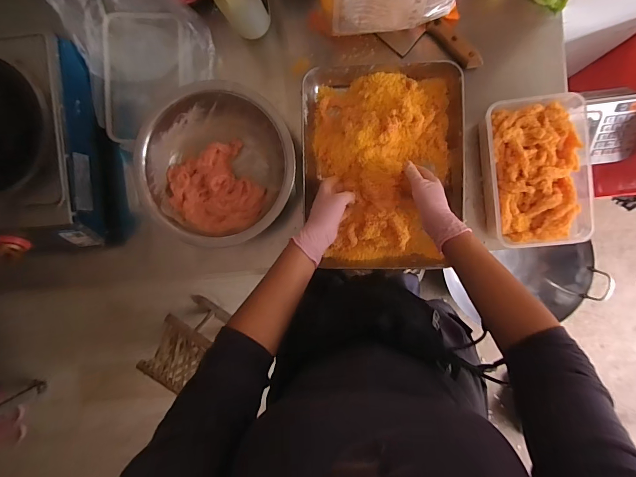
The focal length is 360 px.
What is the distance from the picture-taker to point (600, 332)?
140.2 cm

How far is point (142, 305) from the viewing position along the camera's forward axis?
1.916m

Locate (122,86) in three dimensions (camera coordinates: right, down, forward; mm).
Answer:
(-382, -301, 720)

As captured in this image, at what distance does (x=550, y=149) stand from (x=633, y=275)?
1.250 metres

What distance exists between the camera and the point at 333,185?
24.93 inches

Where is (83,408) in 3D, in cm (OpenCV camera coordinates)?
(-112.8, 81.9, 184.7)

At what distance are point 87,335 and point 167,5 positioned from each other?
5.470ft

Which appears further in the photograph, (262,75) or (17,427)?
(17,427)

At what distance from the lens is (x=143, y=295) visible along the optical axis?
1.910 meters

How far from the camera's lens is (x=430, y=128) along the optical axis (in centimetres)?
63.2

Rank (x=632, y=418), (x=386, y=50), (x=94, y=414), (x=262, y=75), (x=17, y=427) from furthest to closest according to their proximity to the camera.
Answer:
(x=94, y=414), (x=17, y=427), (x=632, y=418), (x=262, y=75), (x=386, y=50)

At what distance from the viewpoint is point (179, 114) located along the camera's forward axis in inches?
26.49

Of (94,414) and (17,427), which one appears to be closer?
(17,427)

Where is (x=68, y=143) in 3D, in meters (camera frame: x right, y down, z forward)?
(-0.426, -0.165, 0.639)

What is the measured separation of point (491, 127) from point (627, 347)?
1.429m

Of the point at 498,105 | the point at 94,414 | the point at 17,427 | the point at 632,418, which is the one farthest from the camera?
the point at 94,414

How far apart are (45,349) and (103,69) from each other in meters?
1.518

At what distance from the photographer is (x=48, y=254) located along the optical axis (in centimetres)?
160.5

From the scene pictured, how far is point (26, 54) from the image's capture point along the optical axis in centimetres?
64.4

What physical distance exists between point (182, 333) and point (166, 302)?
70.8cm

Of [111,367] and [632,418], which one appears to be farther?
[111,367]

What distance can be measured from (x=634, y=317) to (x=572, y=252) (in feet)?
1.873

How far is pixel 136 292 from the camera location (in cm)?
189.4
